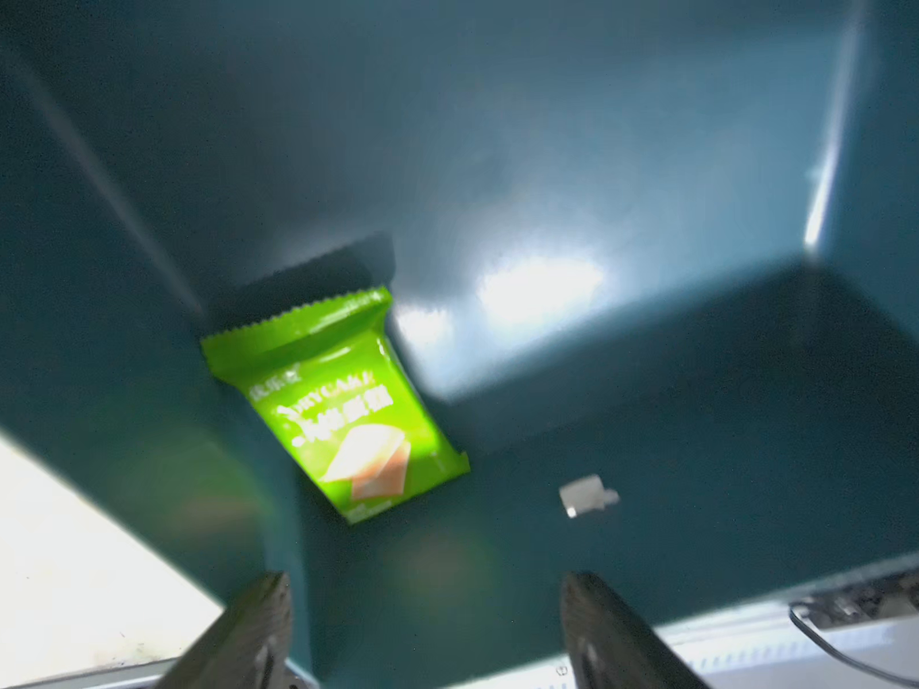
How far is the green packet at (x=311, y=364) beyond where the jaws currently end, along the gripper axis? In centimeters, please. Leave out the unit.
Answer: 4.5
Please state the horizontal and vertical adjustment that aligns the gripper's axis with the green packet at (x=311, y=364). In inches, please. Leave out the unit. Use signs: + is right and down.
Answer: -1.2, -1.3
